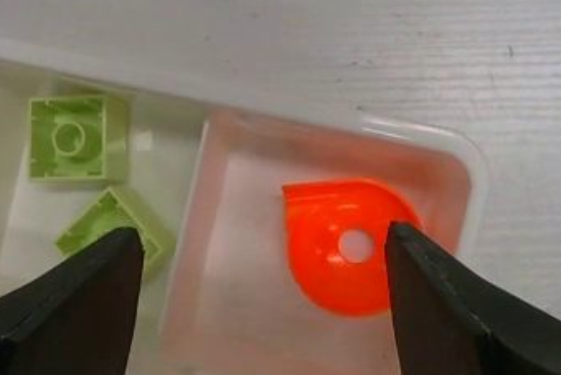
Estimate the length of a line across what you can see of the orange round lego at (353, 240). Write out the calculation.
Actual size ≈ 4.7 cm
Endpoints: (349, 179), (359, 315)
Size in pixels = √((359 − 349)² + (315 − 179)²) = 136 px
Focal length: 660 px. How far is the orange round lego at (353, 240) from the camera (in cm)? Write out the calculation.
Depth = focal length × actual size / size in pixels = 660 × 4.7 / 136 = 22.8 cm
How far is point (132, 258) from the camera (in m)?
0.142
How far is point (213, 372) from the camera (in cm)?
21.4
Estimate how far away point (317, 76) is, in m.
0.257
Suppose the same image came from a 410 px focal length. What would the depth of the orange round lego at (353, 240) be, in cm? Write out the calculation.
Depth = focal length × actual size / size in pixels = 410 × 4.7 / 136 = 14.2 cm
